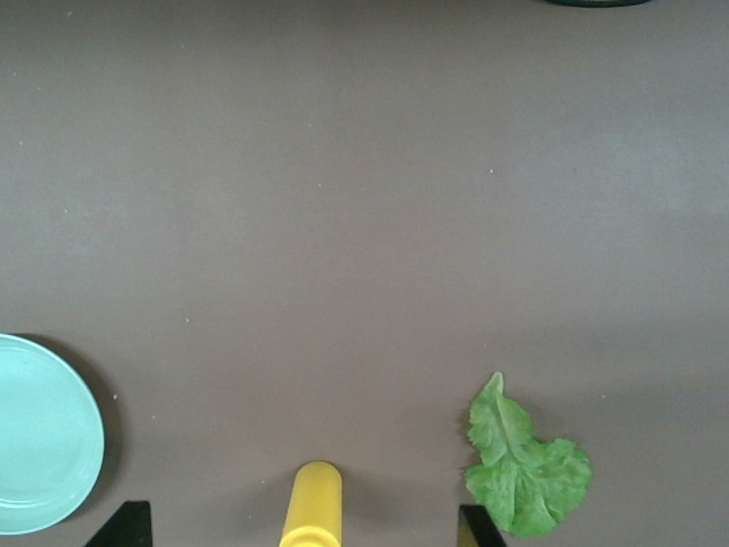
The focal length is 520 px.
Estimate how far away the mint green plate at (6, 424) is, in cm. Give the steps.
Physical span ≈ 19.6 cm
Opposite edges: (6, 335), (6, 534)
Span in pixels = 534 − 335 = 199 px
Distance = focal length × physical span ÷ span in pixels = 520 × 19.6 ÷ 199 = 51.2 cm
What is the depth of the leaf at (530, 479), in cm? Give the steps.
Physical span ≈ 13.5 cm
Opposite edges: (470, 423), (566, 513)
Span in pixels = √((566 − 470)² + (513 − 423)²) = 132 px
Distance = focal length × physical span ÷ span in pixels = 520 × 13.5 ÷ 132 = 53.2 cm
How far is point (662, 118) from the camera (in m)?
0.47
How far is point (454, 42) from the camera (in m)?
0.46
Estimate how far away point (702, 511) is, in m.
0.52
